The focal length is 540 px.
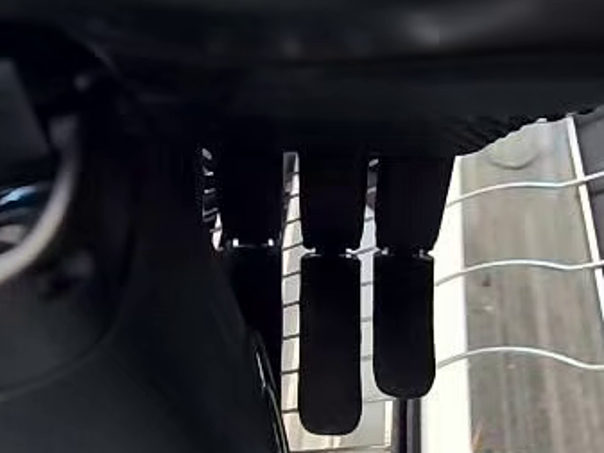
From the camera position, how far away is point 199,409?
71 mm

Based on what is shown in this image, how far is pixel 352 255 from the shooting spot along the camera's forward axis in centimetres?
14.2

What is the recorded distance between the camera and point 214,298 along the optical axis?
7.3 centimetres

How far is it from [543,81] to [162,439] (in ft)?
0.204

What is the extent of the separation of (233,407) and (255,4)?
5.3cm

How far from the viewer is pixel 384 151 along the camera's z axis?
87mm

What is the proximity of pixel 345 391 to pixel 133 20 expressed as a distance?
113mm

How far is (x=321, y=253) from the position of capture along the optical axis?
0.140m

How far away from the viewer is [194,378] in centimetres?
6.9

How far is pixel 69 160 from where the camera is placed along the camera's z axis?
53 mm

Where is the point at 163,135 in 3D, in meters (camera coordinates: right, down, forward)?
(-0.016, -0.011, 0.065)

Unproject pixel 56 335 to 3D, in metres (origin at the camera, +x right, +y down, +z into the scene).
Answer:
(-0.025, 0.011, 0.056)

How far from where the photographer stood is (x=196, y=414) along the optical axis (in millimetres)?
70

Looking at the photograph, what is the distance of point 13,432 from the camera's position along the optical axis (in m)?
0.060

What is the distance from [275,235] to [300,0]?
0.088 m

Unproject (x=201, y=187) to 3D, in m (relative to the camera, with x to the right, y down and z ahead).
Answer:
(-0.014, -0.006, 0.077)

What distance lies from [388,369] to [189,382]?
0.086 m

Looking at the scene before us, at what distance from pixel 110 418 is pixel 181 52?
0.041m
